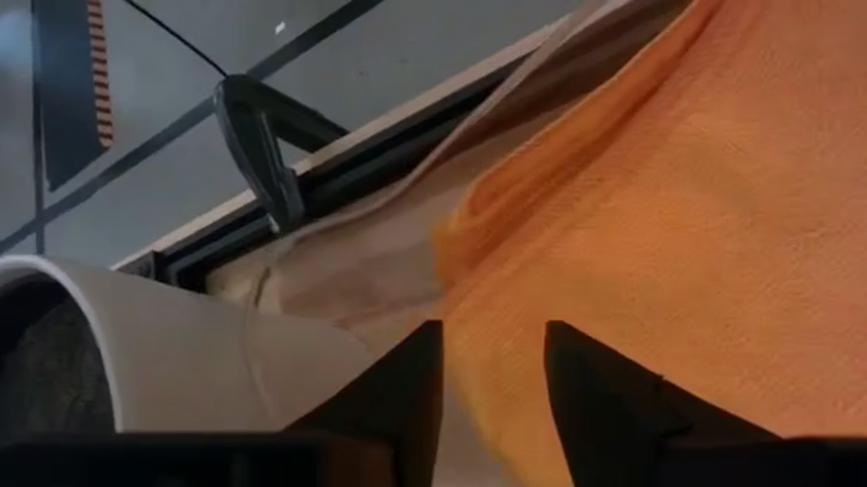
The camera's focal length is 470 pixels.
Straight-line distance, gripper fingertips to the orange cloth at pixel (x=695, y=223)?
1. 5.5 centimeters
2. 11.1 centimeters
2. 11.1 centimeters
